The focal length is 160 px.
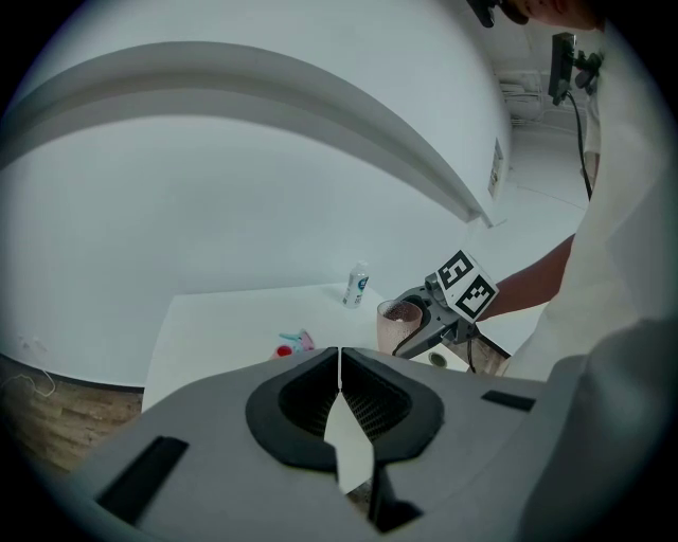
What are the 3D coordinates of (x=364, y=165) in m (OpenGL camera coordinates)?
(0.105, 0.450, -0.600)

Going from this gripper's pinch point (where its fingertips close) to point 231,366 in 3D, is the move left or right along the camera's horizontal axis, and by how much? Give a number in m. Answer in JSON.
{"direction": "left", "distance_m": 0.249}

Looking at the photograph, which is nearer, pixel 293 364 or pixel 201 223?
pixel 293 364

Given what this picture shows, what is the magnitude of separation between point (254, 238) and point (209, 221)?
0.16 m

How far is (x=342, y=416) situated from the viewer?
0.812 feet

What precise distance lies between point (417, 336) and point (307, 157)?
61.2 centimetres

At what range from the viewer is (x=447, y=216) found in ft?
3.62

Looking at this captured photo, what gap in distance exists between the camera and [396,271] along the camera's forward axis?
101.8 centimetres

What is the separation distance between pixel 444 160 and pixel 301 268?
34.30 inches

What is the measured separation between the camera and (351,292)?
56.5 centimetres

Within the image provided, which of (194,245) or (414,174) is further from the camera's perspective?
(414,174)

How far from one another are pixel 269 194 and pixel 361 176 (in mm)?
385

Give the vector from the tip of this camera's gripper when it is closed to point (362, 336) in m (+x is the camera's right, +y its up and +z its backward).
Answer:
(0.062, -0.148, -0.362)

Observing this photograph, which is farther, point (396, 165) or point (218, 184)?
point (396, 165)

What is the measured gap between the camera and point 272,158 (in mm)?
432

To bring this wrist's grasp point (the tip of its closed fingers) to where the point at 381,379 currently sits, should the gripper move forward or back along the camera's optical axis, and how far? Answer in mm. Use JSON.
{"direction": "back", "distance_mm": 41}

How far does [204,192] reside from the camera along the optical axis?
0.37 meters

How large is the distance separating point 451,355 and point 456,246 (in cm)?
136.3

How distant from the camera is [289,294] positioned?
0.59 metres

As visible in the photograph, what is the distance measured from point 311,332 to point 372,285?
0.58 metres

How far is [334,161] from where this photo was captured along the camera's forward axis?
535 mm

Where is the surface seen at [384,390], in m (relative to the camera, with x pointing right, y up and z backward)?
(0.022, -0.059, -0.067)

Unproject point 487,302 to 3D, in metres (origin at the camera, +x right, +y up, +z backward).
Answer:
(0.220, -0.046, -0.186)

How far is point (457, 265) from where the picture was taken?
0.21 metres

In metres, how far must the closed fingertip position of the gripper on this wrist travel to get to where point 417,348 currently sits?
0.17

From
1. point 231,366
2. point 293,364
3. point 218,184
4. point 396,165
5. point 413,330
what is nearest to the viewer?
point 293,364

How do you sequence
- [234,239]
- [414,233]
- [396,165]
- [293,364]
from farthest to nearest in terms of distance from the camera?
1. [414,233]
2. [396,165]
3. [234,239]
4. [293,364]
